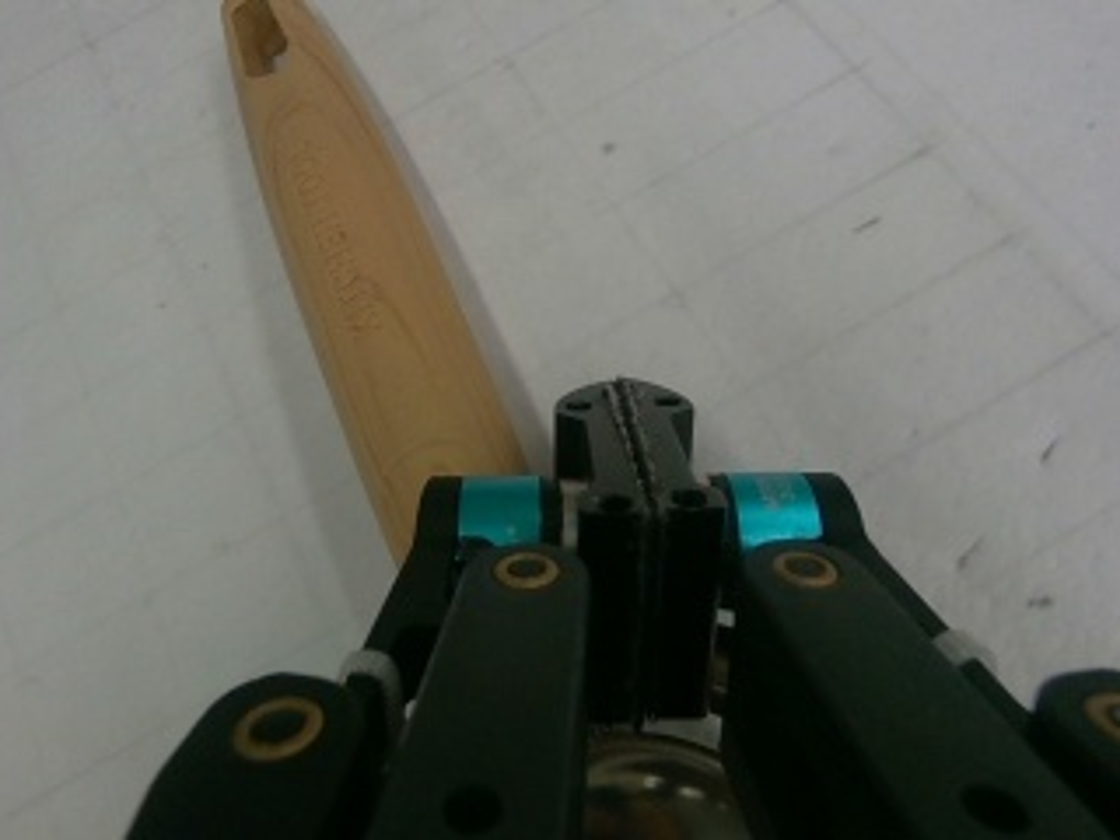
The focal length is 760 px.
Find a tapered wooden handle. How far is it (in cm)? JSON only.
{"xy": [428, 428], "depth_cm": 9.9}
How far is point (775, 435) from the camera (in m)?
0.11
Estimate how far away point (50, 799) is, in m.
0.11
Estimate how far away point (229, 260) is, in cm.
13.6
